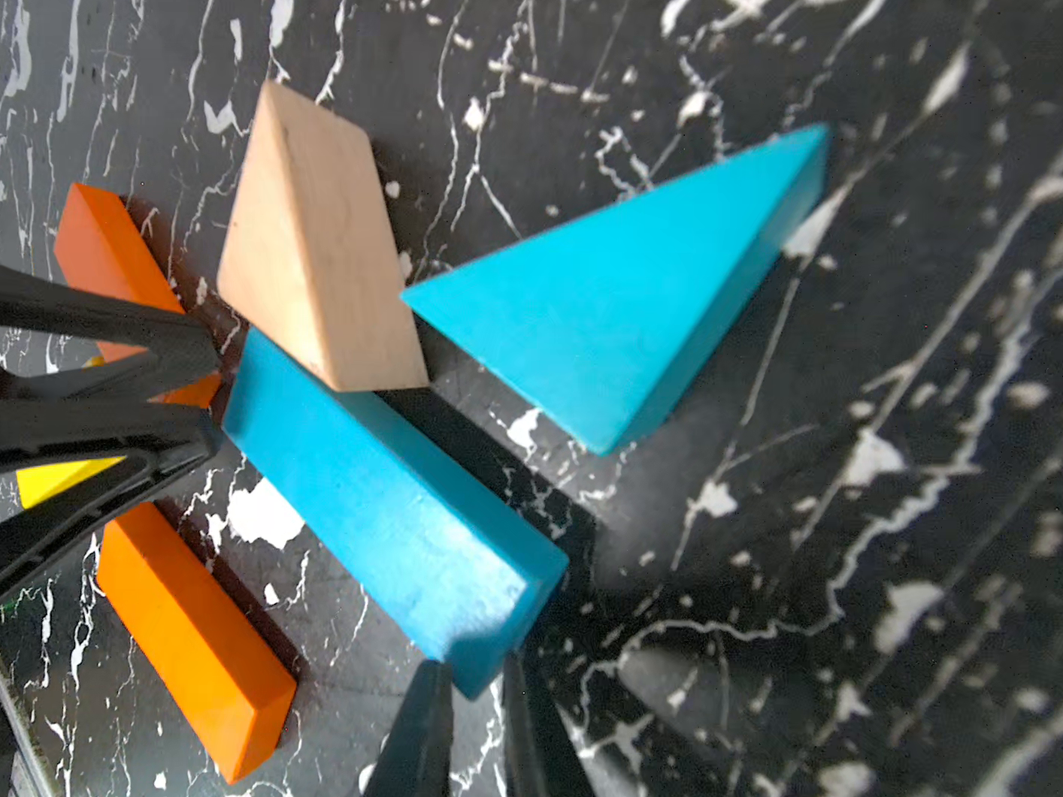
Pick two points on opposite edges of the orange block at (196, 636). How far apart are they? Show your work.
Physical size ~ 3.3 cm
Endpoints: (153, 665), (238, 609)
Size in pixels = sqrt((238 - 153)**2 + (665 - 609)**2) = 102 px
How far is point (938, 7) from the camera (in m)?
0.07
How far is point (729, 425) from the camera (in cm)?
8.2
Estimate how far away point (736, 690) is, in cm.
8.4
